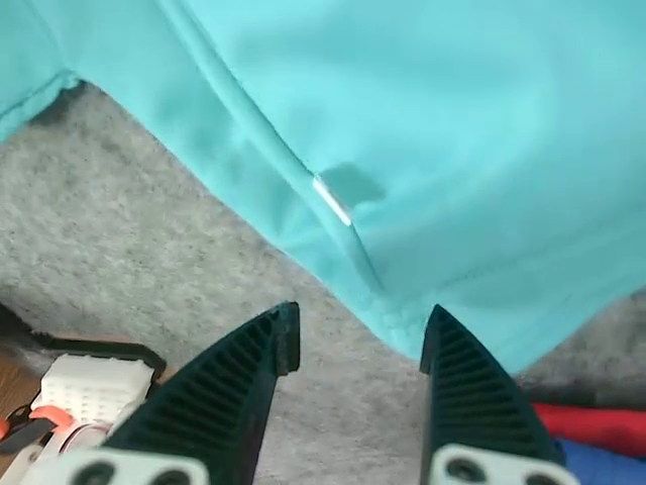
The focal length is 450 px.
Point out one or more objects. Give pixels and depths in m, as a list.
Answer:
- small white tag (331, 199): 0.153 m

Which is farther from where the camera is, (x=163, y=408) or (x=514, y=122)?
(x=514, y=122)

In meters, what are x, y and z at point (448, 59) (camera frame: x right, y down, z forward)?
(0.031, -0.049, 0.122)

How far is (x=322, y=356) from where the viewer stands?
0.690ft

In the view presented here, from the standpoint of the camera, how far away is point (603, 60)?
11.6 centimetres

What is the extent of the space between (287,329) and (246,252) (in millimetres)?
64

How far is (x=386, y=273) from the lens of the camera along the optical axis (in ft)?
0.544

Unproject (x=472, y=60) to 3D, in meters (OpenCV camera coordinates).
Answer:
(0.037, -0.049, 0.121)

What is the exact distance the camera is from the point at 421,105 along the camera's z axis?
0.131 m

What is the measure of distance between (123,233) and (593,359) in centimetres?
19.4

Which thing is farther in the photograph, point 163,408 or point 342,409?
point 342,409

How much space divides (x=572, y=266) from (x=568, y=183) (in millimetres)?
33

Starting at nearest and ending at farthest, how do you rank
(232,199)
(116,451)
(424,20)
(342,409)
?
(116,451), (424,20), (232,199), (342,409)

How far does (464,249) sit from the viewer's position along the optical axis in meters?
0.156

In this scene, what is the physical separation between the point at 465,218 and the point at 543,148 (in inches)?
1.22

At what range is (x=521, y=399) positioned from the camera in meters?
0.091

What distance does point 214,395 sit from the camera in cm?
9.3

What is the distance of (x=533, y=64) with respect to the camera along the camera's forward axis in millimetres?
119
